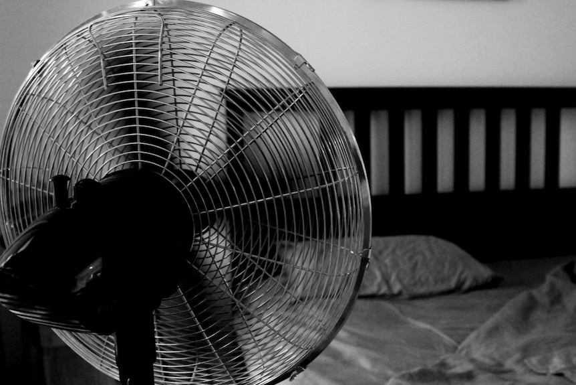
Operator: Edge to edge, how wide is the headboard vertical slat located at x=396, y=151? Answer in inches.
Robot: ~2.0 inches
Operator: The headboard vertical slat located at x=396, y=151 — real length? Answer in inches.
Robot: ~11.7 inches
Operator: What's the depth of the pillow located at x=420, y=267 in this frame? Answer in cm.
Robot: ~257.2 centimeters
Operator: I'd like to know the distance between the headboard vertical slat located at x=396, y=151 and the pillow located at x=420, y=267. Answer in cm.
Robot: ~50.7 centimeters
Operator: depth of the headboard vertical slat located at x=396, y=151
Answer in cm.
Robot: ~291.5 centimeters
